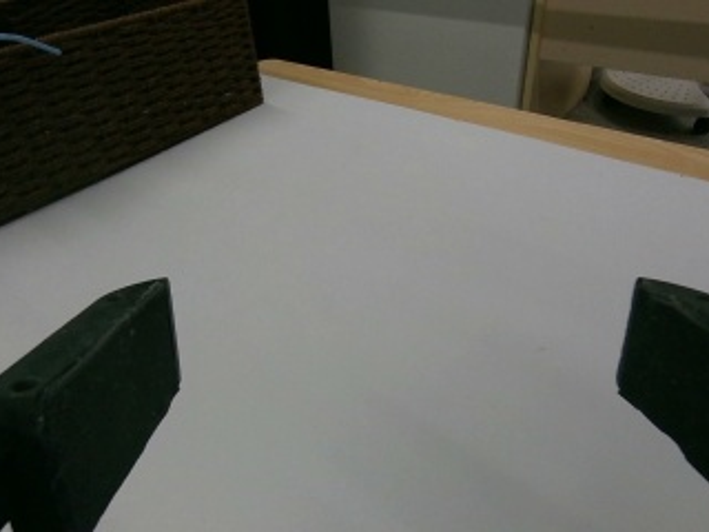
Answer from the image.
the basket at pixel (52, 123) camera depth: 0.397 meters.
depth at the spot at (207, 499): 0.210 meters.
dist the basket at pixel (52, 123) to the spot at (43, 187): 0.055 meters.
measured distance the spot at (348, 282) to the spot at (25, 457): 0.252 meters.
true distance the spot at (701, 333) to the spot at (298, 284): 0.256 meters.
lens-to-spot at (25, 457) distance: 0.060 meters.
